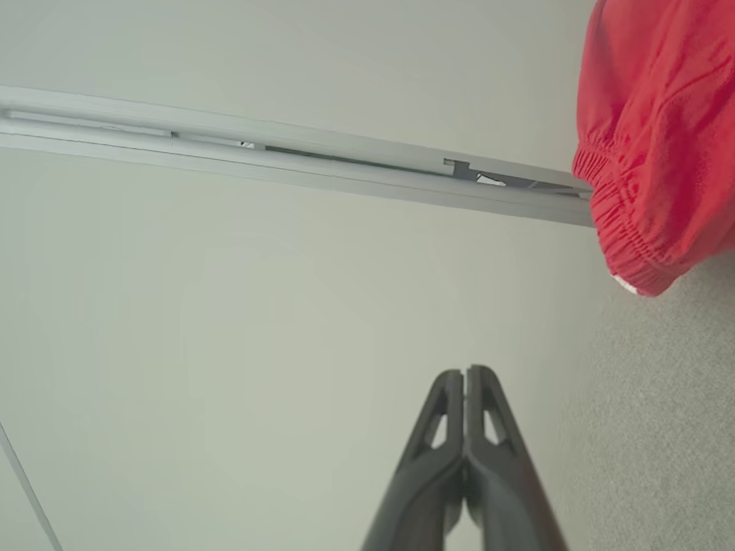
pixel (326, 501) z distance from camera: 96.6 centimeters
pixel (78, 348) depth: 88.7 centimeters
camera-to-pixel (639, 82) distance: 22.2 centimeters
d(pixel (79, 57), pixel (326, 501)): 81.1 centimeters
